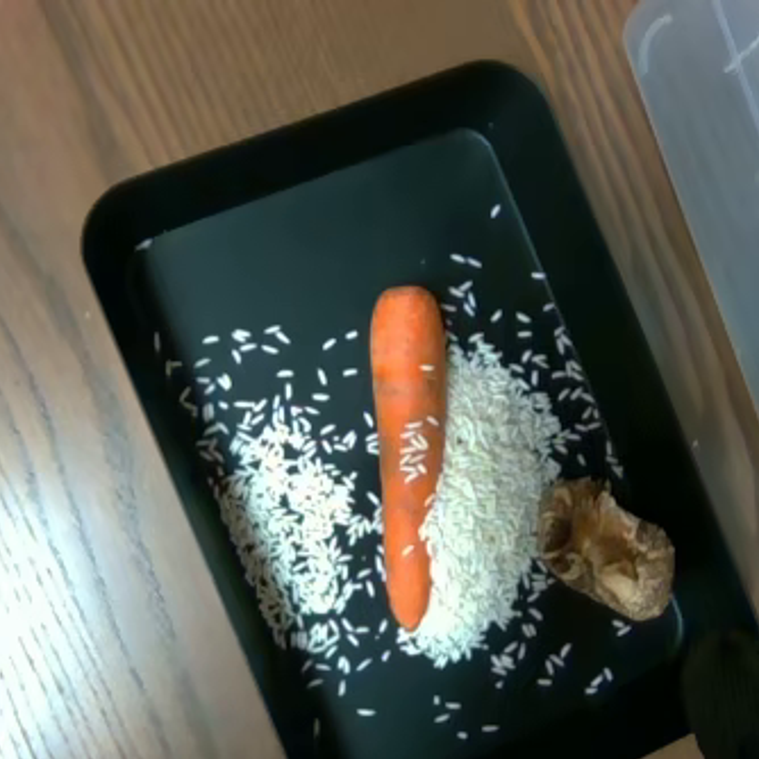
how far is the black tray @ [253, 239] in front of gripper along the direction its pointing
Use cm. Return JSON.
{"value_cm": 23.7}
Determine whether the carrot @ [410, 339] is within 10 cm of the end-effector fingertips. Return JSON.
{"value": false}
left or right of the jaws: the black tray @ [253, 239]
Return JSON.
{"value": "left"}
